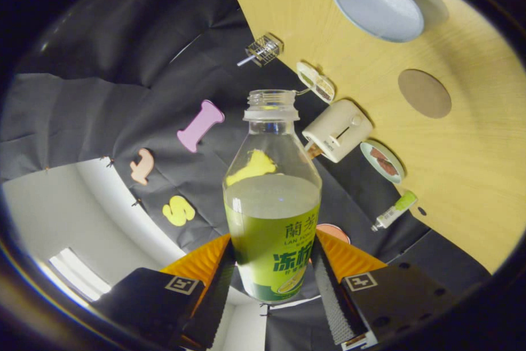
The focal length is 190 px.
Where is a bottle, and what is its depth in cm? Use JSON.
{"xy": [272, 182], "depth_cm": 9.6}
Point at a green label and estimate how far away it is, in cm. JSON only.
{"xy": [272, 240], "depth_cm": 9.3}
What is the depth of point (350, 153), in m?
0.737
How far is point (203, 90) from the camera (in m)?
0.832
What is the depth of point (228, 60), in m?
0.777
